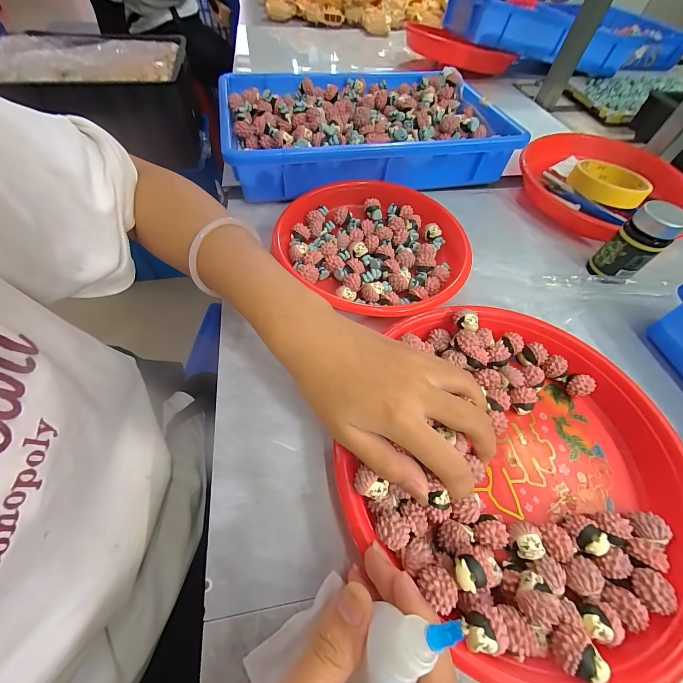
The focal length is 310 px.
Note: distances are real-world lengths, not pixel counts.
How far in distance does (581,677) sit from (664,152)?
0.614 m

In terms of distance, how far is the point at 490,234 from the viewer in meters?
0.373

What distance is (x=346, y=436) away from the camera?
0.582ft

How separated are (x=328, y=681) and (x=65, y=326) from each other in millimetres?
274

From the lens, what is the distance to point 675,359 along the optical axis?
0.271 metres

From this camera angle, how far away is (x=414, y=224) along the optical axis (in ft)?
1.146

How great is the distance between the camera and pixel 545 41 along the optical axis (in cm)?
64.5

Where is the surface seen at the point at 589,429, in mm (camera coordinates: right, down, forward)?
(196, 70, 241)

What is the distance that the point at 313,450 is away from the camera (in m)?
0.224

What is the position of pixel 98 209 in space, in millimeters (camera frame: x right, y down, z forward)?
(-166, -90, 209)

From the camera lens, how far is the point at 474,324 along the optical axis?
9.89 inches

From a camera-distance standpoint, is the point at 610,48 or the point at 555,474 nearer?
the point at 555,474

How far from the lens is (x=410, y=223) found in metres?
0.347

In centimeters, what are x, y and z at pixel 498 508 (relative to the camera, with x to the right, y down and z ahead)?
(10.6, 11.3, 20.7)

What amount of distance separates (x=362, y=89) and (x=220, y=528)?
1.934 feet

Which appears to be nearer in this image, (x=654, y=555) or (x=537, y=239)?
(x=654, y=555)

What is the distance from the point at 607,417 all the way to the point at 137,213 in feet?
1.364

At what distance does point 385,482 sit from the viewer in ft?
0.593

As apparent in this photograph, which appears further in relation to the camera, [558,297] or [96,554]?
[558,297]

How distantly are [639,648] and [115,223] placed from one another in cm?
40.8

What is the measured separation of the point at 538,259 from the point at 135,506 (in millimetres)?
475

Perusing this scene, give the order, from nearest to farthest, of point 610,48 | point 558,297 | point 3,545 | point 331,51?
1. point 3,545
2. point 558,297
3. point 610,48
4. point 331,51

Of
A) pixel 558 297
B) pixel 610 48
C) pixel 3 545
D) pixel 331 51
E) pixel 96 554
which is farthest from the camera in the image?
pixel 331 51
